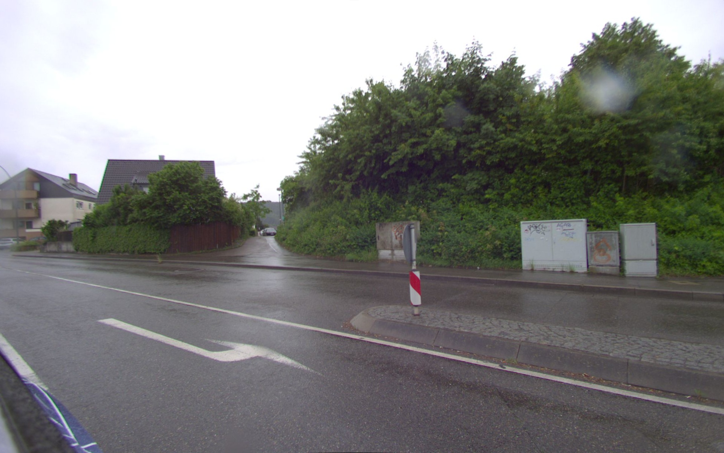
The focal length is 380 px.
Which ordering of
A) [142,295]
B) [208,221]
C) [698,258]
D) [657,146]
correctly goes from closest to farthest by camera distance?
[142,295] < [698,258] < [657,146] < [208,221]

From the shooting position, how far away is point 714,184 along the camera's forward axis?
37.8 feet

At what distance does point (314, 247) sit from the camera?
18304mm

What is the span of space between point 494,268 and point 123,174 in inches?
1504

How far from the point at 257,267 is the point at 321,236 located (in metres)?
4.43

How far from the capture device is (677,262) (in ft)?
34.8

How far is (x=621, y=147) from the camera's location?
43.4 feet

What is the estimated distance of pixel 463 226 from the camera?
14.3 metres

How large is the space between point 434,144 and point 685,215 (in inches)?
335

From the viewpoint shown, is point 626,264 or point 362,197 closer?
point 626,264

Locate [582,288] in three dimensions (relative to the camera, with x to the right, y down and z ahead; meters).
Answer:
(5.39, 1.46, 8.99)

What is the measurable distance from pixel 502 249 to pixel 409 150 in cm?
554

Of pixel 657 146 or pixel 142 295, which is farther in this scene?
pixel 657 146

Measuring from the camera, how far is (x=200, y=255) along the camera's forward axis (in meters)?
22.3

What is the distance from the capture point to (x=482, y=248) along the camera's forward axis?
13.1 metres

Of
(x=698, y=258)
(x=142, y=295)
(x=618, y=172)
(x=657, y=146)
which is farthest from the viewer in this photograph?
(x=618, y=172)

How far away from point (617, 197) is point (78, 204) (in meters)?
69.3

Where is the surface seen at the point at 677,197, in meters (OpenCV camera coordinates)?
(10.19, -0.87, 11.96)

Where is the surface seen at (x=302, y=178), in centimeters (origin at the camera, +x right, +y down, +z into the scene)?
(-427, -357, 2986)

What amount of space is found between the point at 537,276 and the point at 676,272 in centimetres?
349

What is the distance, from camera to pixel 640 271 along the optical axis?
10412mm

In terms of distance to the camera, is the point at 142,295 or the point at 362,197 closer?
the point at 142,295

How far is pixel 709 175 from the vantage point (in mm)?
12872
